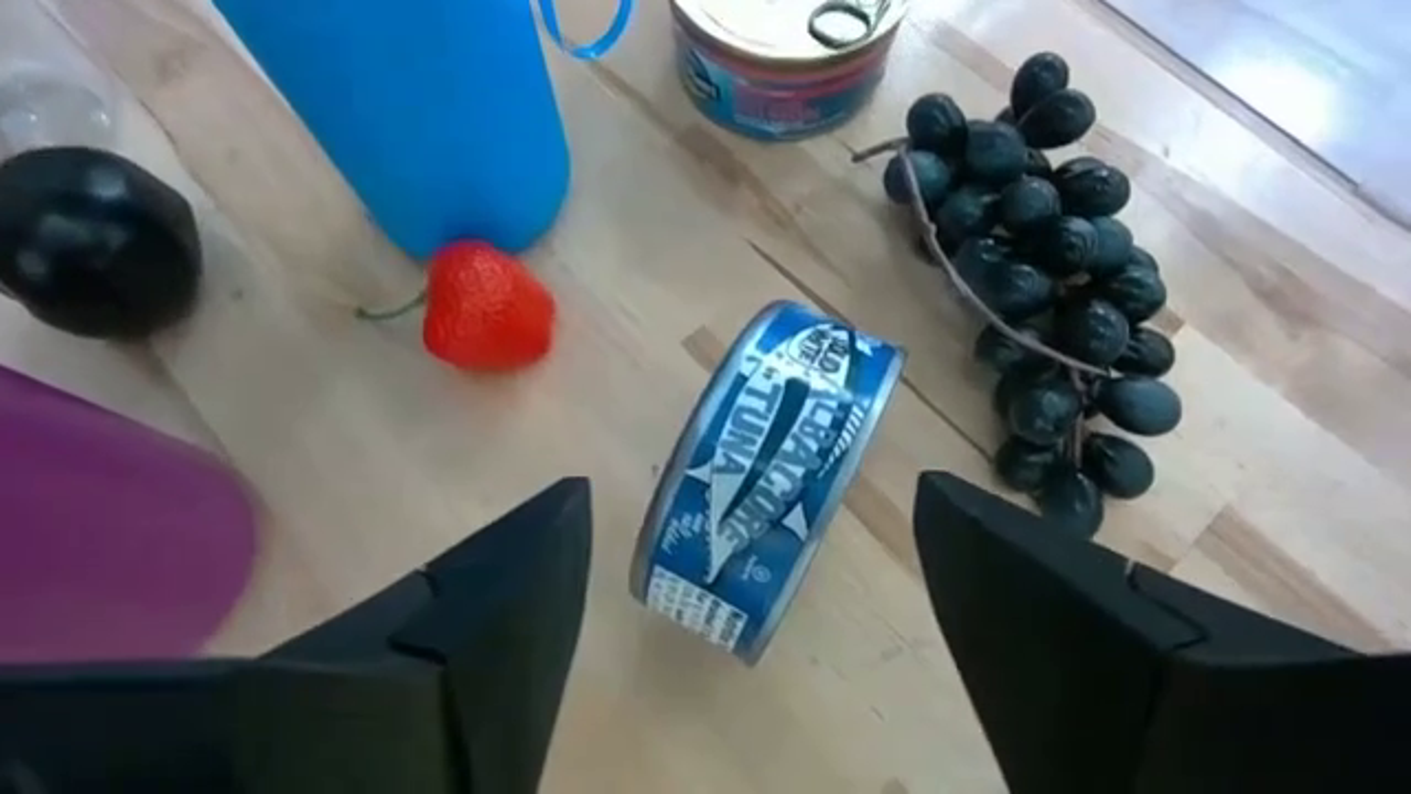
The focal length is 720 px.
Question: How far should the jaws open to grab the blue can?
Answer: ~3.3 cm

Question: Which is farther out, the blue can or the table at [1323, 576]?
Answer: the table

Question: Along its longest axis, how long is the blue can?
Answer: ~7.5 cm

